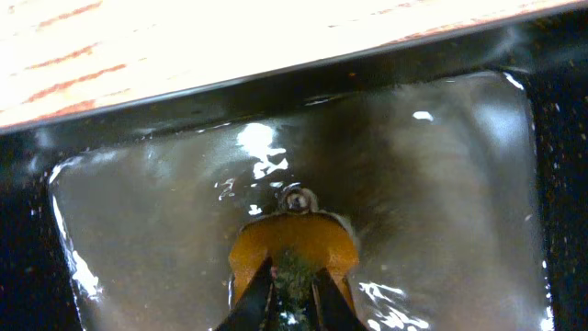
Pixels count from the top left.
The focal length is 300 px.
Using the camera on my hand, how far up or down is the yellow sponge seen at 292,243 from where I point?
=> The yellow sponge seen at 292,243 is 1.4 cm up.
